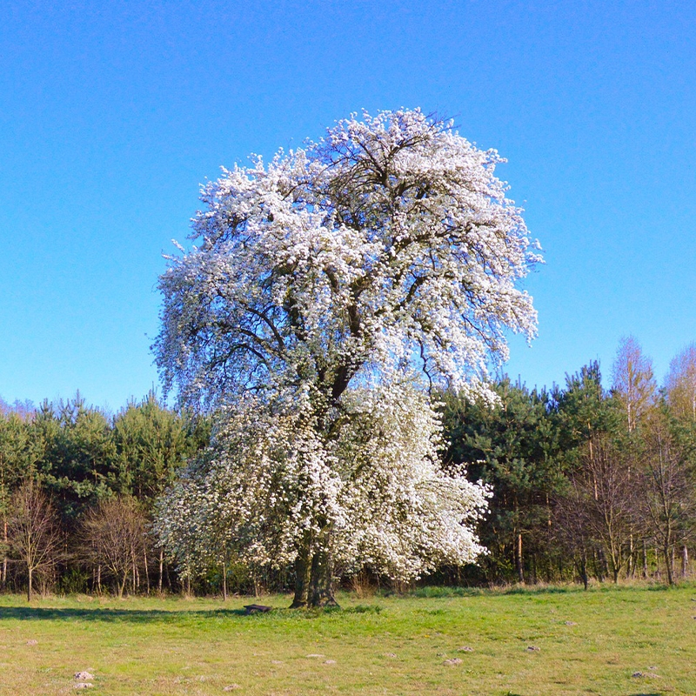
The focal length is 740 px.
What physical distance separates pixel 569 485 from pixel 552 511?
6.43 feet

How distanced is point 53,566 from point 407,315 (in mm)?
26723

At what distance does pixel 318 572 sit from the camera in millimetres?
20672

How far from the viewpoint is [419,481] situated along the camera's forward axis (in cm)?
2038

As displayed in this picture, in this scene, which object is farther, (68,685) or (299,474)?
(299,474)

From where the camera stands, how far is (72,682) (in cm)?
1151

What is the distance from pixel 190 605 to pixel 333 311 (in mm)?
18403

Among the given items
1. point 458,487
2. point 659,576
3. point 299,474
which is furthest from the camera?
point 659,576

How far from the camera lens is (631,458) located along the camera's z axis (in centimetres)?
3428

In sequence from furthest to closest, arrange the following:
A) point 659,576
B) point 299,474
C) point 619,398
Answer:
point 619,398 > point 659,576 > point 299,474

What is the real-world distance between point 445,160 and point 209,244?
7.00 metres

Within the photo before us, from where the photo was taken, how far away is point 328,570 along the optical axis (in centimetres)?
2091

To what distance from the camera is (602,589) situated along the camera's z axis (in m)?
26.8

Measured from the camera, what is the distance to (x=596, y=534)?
31.2 m

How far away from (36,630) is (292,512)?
733cm

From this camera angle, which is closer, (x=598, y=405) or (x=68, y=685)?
(x=68, y=685)

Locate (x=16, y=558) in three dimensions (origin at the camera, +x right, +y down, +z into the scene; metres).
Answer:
(-16.74, 10.67, 37.34)

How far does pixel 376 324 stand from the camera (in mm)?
18703

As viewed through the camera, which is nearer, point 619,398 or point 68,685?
point 68,685

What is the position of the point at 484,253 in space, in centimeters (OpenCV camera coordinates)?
(383, -265, 2075)

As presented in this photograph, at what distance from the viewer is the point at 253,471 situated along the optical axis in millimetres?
18516

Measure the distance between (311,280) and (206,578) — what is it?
933 inches

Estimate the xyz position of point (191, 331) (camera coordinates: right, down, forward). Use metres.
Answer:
(-4.22, -0.46, 19.95)
